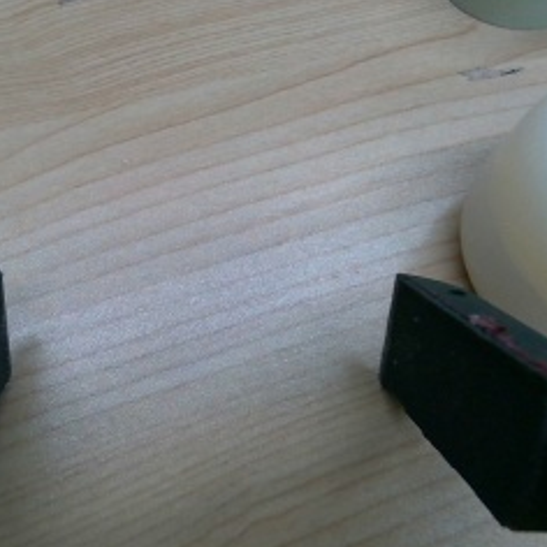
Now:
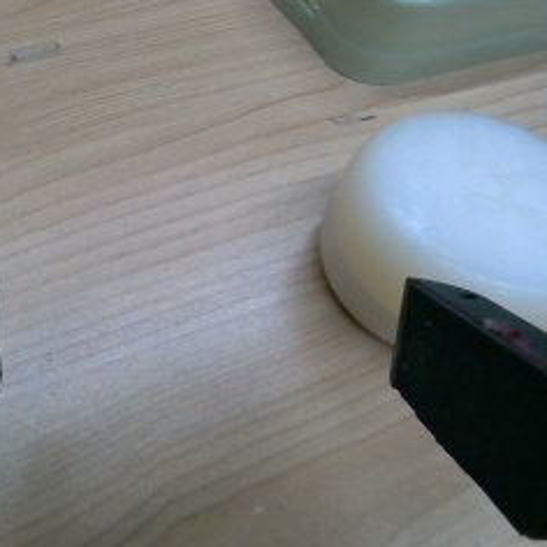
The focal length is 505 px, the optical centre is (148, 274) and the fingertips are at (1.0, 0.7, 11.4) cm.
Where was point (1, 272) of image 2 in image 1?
[47, 257]
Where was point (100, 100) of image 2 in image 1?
[170, 47]
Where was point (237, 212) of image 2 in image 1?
[346, 189]
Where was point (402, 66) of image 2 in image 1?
out of view
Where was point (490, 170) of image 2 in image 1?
out of view
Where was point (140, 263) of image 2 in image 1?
[223, 251]
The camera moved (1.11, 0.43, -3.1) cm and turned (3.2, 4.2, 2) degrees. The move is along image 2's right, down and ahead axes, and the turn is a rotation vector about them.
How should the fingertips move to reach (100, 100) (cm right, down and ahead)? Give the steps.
In image 1: (170, 47)
Lens distortion: small
Corrected for the turn = (170, 47) rotated by (-3.2, -4.2, -2) degrees = (126, 80)
Shift in x = 126 - 100 = 26 px
Pixels from centre = 126 - 148 = -22 px
Depth = (focal length * move right - pixels from centre * move ahead) / shift = (505 * 1.11 - (-22) * (-3.1)) / 26 = (560.55 - 68.2) / 26 = 492.35 / 26 = 18.9 cm
Right of the camera = (x - centre x) * depth / focal length = (100 - 148) * 18.9 / 505 = -1.8 cm
Down from the camera = (y - centre y) * depth / focal length = (100 - 274) * 18.9 / 505 = -6.5 cm
From the fingertips = (right, down, depth) - fingertips = (-1.8, -6.5, 18.9) - (1.0, 0.7, 11.4) = (-2.8, -7.2, 7.5) cm
Would the fingertips close on that exact spot? no
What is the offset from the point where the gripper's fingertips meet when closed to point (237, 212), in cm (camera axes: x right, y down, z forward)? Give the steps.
In image 1: (346, 189)
Lens distortion: small
Corrected for the turn = (346, 189) rotated by (-3.2, -4.2, -2) degrees = (301, 214)
Shift in x = 301 - 237 = 64 px
Pixels from centre = 301 - 148 = 153 px
Depth = (focal length * move right - pixels from centre * move ahead) / shift = (505 * 1.11 - 153 * (-3.1)) / 64 = (560.55 - (-474.3)) / 64 = 1034.85 / 64 = 16.2 cm
Right of the camera = (x - centre x) * depth / focal length = (237 - 148) * 16.2 / 505 = 2.9 cm
Down from the camera = (y - centre y) * depth / focal length = (212 - 274) * 16.2 / 505 = -2.0 cm
From the fingertips = (right, down, depth) - fingertips = (2.9, -2.0, 16.2) - (1.0, 0.7, 11.4) = (1.9, -2.7, 4.8) cm
Would the fingertips close on that exact spot? no
